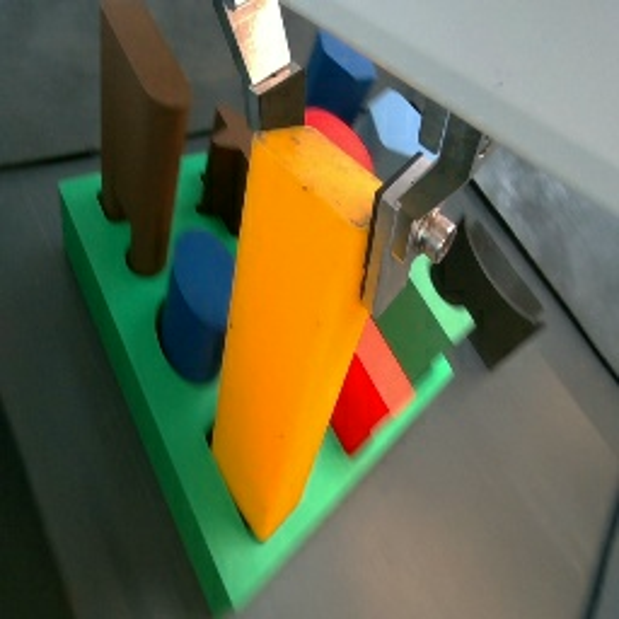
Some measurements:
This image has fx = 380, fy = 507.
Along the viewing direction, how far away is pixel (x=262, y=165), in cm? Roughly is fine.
Depth: 13 cm.
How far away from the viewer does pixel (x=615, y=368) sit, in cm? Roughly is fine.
Its depth is about 54 cm.
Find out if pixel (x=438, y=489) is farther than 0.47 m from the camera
no
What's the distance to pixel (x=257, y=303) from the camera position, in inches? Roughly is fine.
The camera is 6 in from pixel (x=257, y=303).
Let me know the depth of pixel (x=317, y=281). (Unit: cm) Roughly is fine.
12 cm.
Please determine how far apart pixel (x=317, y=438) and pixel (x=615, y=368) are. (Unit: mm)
~568 mm
